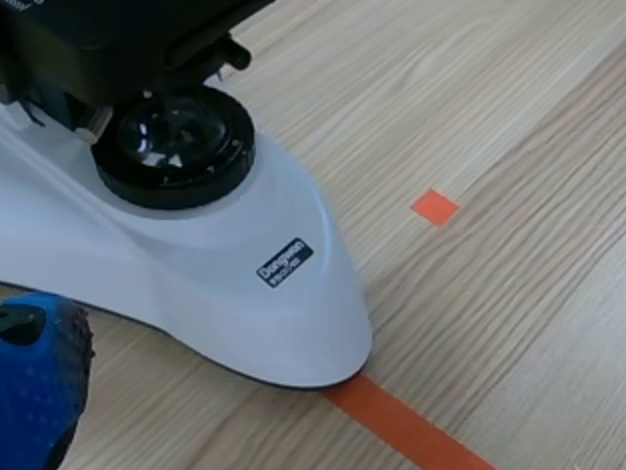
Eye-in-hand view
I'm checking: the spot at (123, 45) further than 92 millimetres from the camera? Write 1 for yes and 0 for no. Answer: 1
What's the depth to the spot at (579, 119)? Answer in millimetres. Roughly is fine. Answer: 469
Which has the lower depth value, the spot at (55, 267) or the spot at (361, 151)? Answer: spot at (55, 267)
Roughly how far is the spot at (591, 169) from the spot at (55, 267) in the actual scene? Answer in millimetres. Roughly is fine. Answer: 288
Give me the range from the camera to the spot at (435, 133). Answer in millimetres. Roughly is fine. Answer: 459
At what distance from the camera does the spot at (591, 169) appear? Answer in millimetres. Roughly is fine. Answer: 440
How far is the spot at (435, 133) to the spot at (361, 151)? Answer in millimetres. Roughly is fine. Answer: 45
